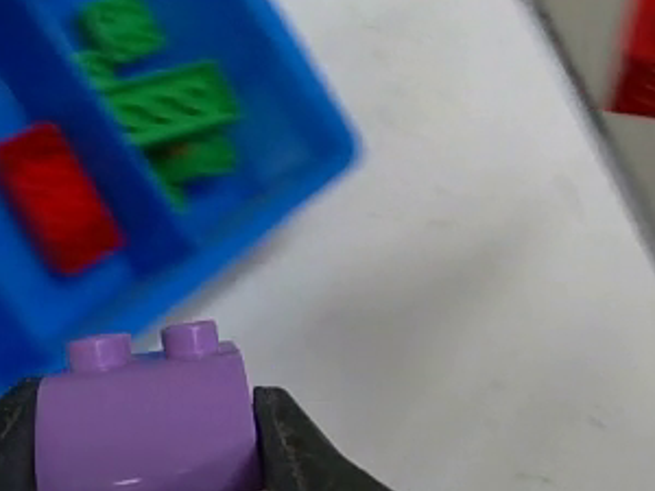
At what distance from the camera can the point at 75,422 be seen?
0.121 m

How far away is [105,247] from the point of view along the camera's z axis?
14.47 inches

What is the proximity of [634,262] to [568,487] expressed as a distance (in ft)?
0.634

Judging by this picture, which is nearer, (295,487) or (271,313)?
(295,487)

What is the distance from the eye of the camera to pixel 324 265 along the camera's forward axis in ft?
1.569

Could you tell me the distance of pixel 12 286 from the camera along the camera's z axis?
0.352 metres

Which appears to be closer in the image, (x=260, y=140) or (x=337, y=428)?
(x=260, y=140)

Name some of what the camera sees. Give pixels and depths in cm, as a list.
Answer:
- purple lego (149, 424): 12.3 cm

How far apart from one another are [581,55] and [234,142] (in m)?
0.434

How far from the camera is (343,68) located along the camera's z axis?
53.0 centimetres

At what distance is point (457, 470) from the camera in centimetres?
50.0

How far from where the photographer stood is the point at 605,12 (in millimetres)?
739

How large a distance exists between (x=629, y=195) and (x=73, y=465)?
0.648 metres

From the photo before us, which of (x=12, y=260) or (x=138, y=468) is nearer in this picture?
(x=138, y=468)

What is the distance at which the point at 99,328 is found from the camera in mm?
298

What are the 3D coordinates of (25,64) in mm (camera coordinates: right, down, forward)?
(-129, -78, 358)

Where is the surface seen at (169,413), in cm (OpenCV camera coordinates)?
(-2.3, 2.5, 12.4)

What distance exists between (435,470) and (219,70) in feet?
0.821
